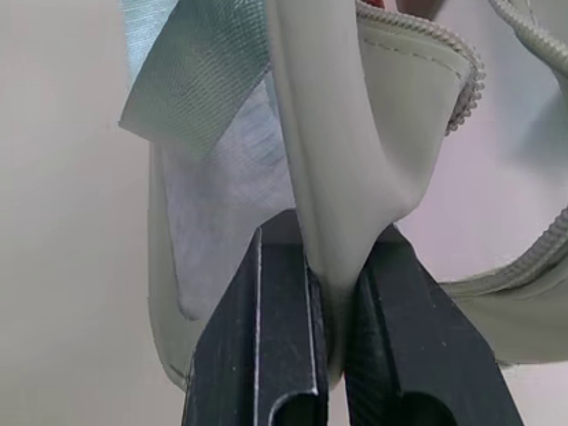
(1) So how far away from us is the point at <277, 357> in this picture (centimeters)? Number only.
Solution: 6.1
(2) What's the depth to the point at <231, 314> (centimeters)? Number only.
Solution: 6.7
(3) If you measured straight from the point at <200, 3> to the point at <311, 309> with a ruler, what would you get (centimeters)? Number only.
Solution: 6.7
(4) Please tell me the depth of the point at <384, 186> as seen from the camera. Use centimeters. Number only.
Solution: 7.6
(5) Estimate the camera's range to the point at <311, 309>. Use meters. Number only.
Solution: 0.066
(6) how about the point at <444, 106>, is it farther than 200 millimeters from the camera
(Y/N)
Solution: N.
